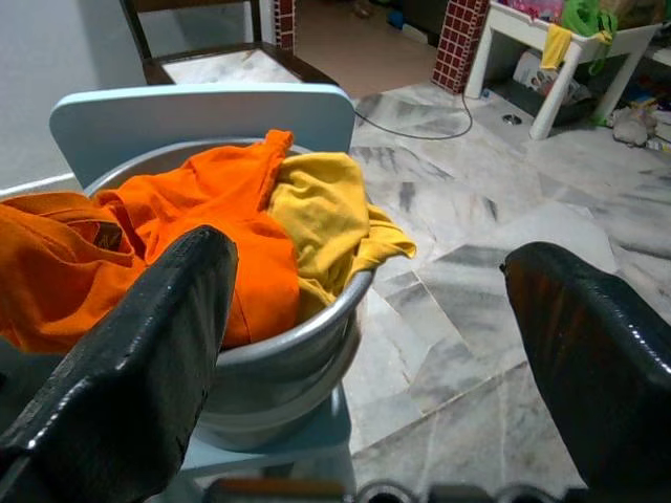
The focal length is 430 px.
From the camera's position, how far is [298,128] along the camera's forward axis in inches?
21.37

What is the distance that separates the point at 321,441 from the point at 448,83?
1674 mm

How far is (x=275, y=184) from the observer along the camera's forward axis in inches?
15.84

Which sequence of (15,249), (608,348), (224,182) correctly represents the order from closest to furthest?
(608,348)
(15,249)
(224,182)

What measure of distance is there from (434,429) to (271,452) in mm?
425

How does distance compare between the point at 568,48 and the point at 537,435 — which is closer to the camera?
the point at 537,435

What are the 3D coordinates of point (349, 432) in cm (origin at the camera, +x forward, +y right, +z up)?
(58.0, 1.9, -25.3)

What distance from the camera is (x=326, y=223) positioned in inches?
15.49

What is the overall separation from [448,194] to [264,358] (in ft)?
3.751

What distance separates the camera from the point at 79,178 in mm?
528

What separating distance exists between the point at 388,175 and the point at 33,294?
1.237 m

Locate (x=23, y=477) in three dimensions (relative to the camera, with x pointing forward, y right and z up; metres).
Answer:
(0.053, -0.039, -0.029)

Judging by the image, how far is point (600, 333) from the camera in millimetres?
69

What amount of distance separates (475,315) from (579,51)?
1.006m

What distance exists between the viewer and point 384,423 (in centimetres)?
85.0

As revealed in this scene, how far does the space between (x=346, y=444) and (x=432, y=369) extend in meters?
0.407

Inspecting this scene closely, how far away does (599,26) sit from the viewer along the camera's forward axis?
4.582ft

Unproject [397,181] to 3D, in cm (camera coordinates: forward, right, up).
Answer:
(138.1, 20.3, 21.8)

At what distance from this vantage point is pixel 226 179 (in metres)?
0.401

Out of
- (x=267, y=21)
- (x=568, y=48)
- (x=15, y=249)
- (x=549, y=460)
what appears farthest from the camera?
(x=568, y=48)

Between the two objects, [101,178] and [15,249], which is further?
[101,178]

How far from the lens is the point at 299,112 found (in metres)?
0.533

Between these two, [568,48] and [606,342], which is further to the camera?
[568,48]
